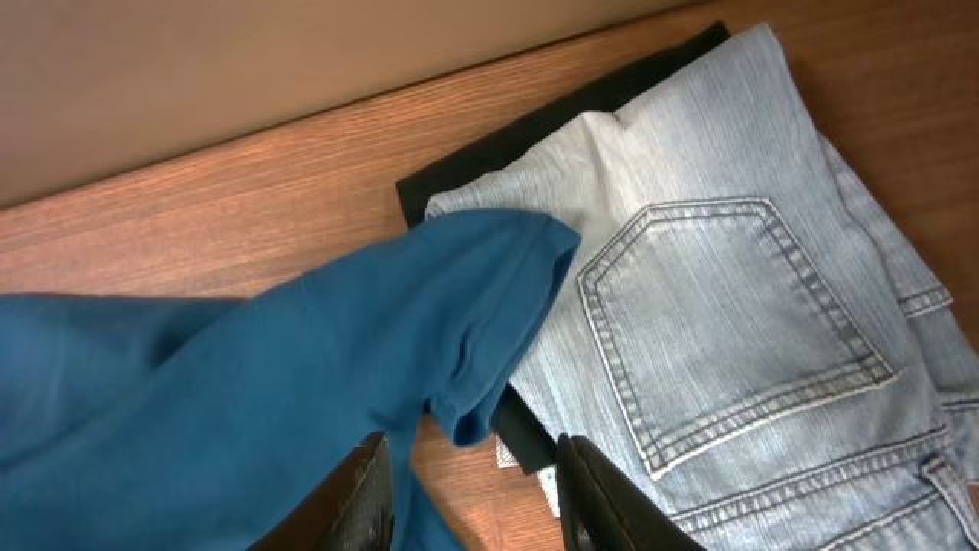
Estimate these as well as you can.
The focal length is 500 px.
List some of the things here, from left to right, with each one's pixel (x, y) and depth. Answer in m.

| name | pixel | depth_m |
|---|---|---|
| blue cloth | [126, 423] | 0.297 |
| gray denim jeans | [742, 329] | 0.266 |

